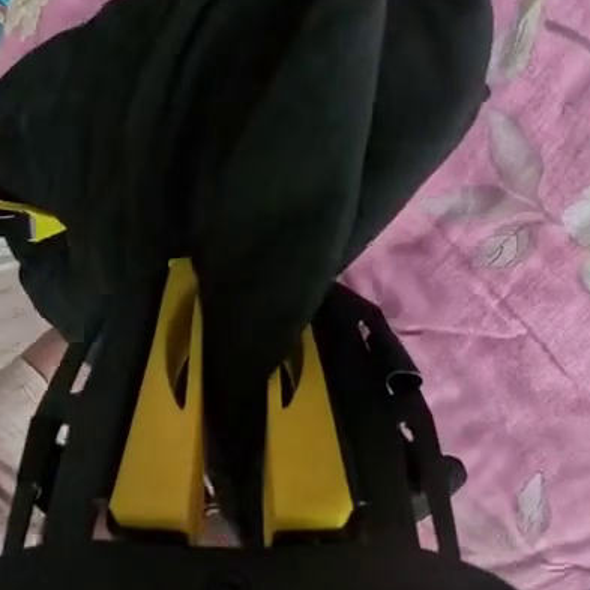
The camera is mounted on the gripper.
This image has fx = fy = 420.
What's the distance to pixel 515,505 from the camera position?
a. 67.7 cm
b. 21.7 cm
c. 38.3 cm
b
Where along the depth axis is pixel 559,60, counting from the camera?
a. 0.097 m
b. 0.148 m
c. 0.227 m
b
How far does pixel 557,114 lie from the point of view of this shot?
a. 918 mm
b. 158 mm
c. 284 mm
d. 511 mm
b
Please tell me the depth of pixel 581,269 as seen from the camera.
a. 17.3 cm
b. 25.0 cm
a
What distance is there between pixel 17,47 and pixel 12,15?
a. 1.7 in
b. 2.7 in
b
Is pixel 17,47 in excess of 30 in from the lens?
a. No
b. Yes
a
